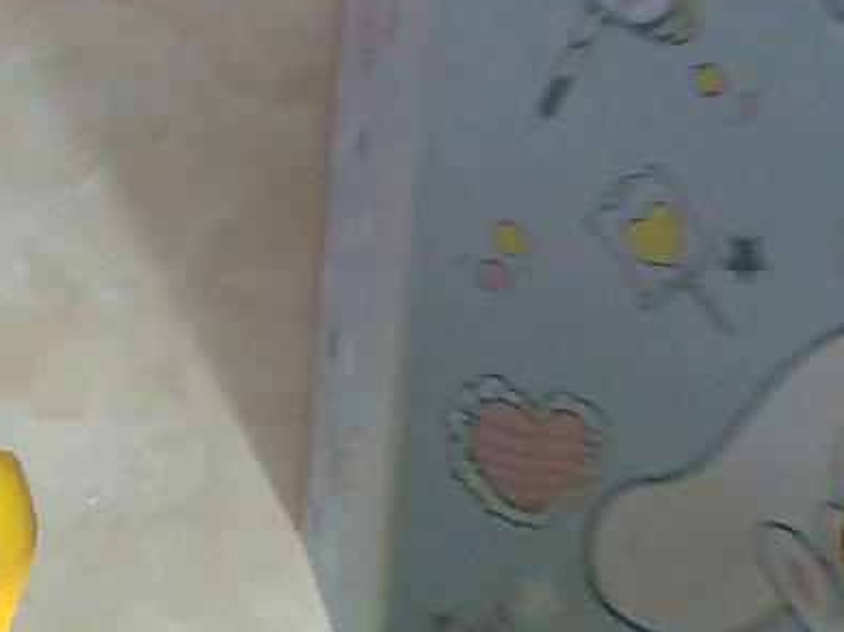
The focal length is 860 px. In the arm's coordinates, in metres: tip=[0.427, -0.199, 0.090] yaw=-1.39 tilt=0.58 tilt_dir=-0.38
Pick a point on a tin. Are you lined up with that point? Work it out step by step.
Tin: pixel (726, 206)
Going straight down, the gripper lands at: (438, 501)
Gap right in the image ≈ 0.035 m
Gap up in the image ≈ 0.033 m
Image right, in the arm's axes = (cos(yaw), sin(yaw)) = (cos(-1.39), sin(-1.39)) = (0.180, -0.984)
Image up, in the arm's axes = (-sin(yaw), cos(yaw)) = (0.984, 0.180)
Move = gap right × image right + gap up × image up = 0.035 × (0.180, -0.984) + 0.033 × (0.984, 0.180) = (0.039, -0.029) m
Goal = tip + move = (0.427, -0.199) + (0.039, -0.029) = (0.466, -0.228) m
Distance to move = √(0.039² + (-0.029)²) = 0.049 m
Lined up (within 0.02 m)? 0.049 ≥ 0.02, so no
